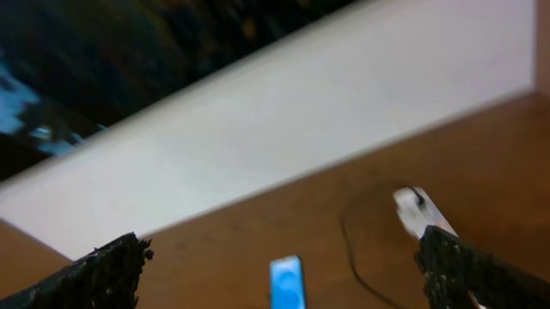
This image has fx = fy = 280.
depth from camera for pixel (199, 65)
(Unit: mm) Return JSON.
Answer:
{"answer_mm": 729}
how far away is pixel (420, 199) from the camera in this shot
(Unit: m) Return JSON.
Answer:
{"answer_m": 0.557}
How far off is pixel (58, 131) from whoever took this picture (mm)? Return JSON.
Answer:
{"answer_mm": 820}
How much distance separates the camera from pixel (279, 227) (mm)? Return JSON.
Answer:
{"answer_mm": 749}
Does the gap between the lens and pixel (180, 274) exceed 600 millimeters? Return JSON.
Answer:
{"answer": true}
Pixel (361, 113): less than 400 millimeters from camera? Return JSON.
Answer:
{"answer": false}
